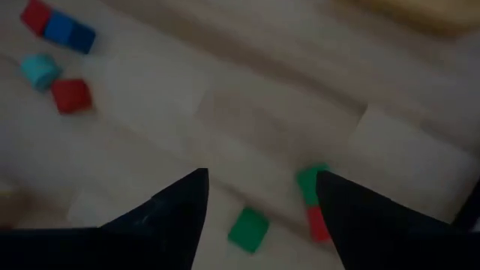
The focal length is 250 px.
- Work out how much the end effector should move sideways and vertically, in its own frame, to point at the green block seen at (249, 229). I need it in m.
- It's 0.004m to the left and 0.113m down in the gripper's frame.
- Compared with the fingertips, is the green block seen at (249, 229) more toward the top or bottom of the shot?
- The green block seen at (249, 229) is closer to the bottom edge than the fingertips.
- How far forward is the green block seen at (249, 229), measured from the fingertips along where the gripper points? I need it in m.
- 0.095m more.
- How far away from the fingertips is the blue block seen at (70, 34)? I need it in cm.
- Around 27.3cm, I'd say.
